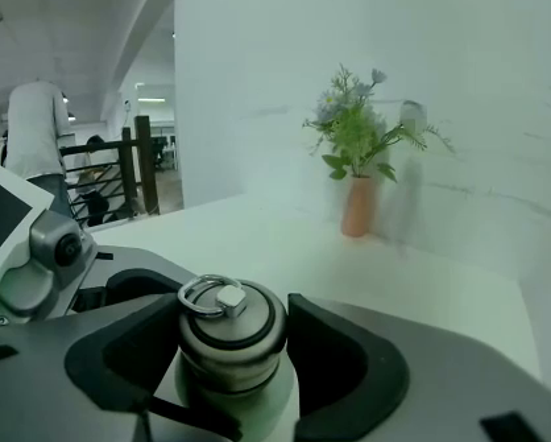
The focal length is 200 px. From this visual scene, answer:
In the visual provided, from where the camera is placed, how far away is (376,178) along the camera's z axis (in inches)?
16.10

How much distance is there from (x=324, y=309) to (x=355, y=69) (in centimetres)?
48.5

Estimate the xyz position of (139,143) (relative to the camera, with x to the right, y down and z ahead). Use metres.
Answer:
(-1.413, -0.816, 1.666)

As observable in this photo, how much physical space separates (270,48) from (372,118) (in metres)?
0.393

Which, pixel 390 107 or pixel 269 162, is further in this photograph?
pixel 269 162

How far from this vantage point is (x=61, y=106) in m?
0.691

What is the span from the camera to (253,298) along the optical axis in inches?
3.65

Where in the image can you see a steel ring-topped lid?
(228,330)

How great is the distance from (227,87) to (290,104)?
30.4cm

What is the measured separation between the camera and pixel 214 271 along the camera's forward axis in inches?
12.39

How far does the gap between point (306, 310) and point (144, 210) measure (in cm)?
260.1

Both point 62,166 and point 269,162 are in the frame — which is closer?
point 269,162

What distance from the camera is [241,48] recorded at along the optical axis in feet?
1.699

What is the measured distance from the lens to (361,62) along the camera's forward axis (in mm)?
349

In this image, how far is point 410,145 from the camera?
358mm

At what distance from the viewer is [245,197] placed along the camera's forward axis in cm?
67.5

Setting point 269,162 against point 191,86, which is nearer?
point 269,162

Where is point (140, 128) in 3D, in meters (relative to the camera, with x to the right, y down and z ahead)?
(-1.378, -0.961, 1.615)
